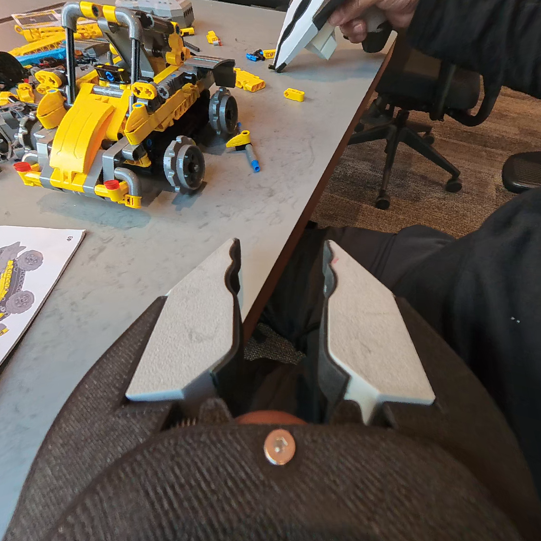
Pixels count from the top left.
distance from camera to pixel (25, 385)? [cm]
13 cm

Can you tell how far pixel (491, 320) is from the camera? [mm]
140 mm

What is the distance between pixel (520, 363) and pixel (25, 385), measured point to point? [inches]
9 in

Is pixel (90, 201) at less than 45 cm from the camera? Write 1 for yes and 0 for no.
1

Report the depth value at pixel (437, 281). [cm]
19 cm

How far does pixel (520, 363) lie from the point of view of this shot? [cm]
12 cm

